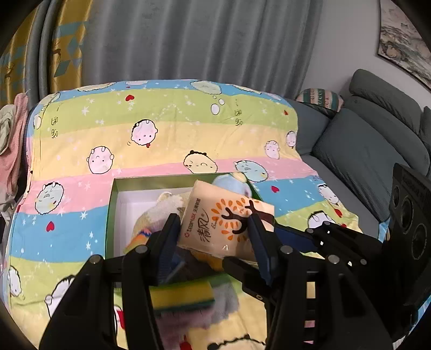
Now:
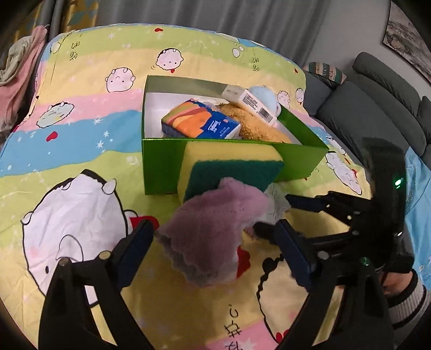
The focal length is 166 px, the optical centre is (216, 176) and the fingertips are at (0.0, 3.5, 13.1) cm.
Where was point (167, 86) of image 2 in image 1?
[136, 185]
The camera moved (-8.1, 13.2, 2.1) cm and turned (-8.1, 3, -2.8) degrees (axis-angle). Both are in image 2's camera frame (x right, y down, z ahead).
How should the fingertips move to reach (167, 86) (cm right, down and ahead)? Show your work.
Match in image 1: (136, 185)
Lens distortion: too large to triangulate
Depth ≈ 25.9 cm
Right of the camera ≈ -8.8 cm
Down from the camera ≈ -16.3 cm
From the fingertips = (right, down, depth) − fingertips = (-8.8, -16.3, 25.9) − (0.0, 3.5, 13.1) = (-8.8, -19.8, 12.8) cm
Would the fingertips close on that exact spot? no
